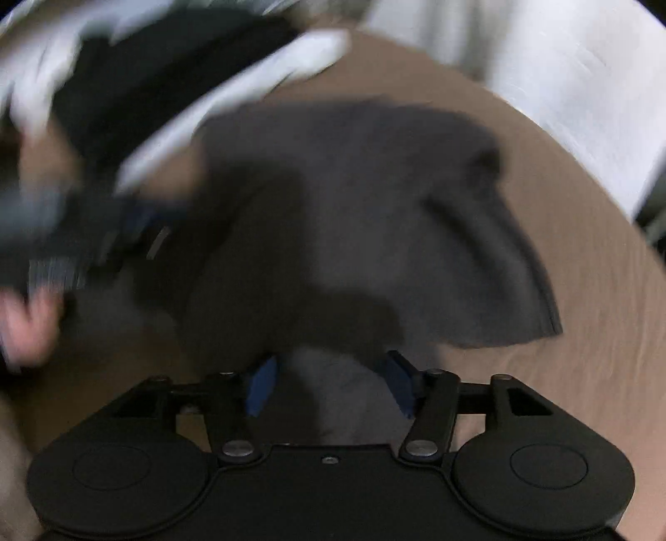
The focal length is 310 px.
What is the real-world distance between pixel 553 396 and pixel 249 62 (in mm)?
480

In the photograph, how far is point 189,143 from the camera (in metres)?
0.288

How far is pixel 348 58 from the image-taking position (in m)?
0.381

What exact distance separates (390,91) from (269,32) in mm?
180

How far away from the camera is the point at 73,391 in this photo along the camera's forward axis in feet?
0.643

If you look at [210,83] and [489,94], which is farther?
[489,94]

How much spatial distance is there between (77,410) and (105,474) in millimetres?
248

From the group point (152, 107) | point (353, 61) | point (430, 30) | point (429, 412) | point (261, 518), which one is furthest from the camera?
point (430, 30)

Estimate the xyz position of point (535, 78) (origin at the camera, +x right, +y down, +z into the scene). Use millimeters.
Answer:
(411, -412, 397)

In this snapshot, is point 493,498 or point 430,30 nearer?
point 493,498

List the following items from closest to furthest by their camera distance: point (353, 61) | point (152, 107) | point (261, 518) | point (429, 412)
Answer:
point (261, 518) → point (429, 412) → point (152, 107) → point (353, 61)

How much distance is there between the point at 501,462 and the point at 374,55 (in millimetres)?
538

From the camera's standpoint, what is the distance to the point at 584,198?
1.029ft

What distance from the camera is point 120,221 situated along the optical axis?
0.554 feet

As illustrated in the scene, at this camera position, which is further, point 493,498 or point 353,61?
point 353,61

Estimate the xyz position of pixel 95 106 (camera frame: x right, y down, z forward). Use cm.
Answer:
(-26.3, -20.3, 22.6)

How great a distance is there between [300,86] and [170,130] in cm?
17.8

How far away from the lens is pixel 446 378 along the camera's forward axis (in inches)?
3.58

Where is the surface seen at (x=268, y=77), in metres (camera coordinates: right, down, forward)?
(-0.072, -0.253, 0.306)

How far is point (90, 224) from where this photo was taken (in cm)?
15.3

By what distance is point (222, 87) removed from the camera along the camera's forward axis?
0.943 feet

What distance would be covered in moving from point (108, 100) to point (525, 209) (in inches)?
19.31

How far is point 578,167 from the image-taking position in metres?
0.339
